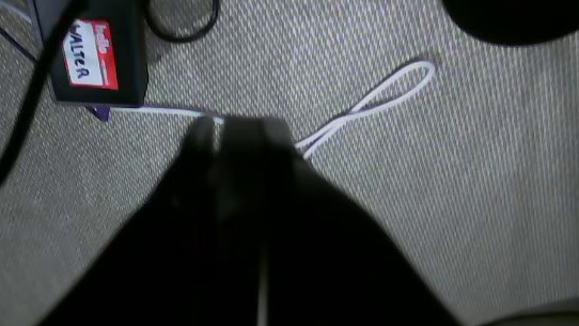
**Is the spot at (398,204) less than 50 cm out from the lens? Answer yes or no.**
no

**hey which is further back, the spot at (393,89) or the labelled black box located at (95,58)**
the spot at (393,89)

**the depth at the spot at (494,325)?**
112.9 cm

